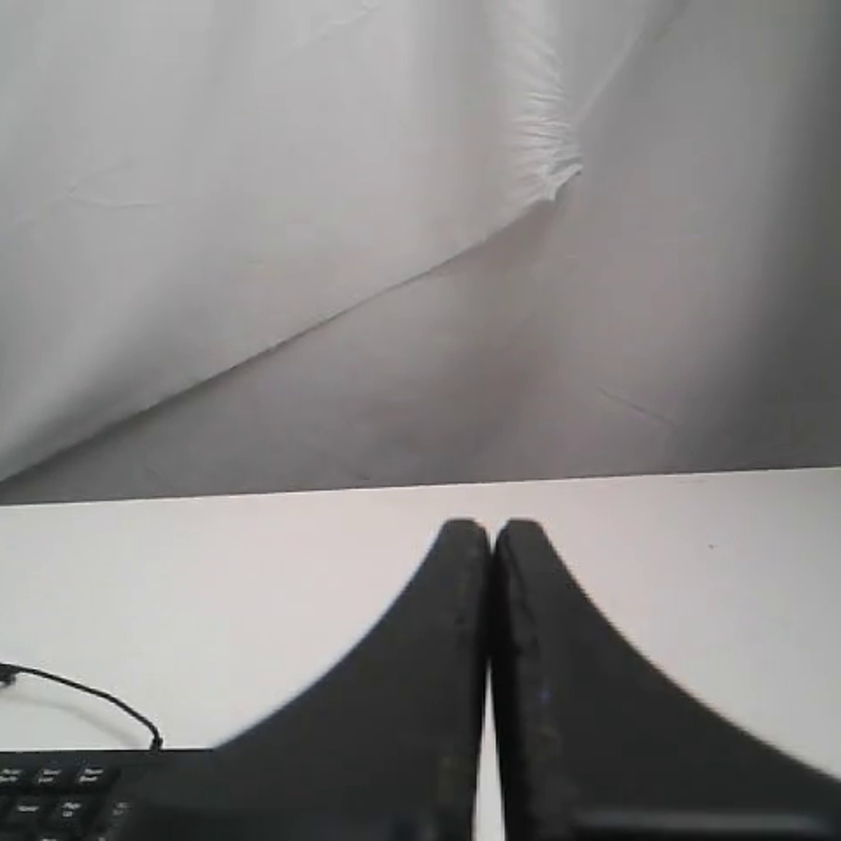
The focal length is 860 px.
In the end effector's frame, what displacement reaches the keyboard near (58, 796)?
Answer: Move 18.4 cm to the left, 22.8 cm down and 19.5 cm forward.
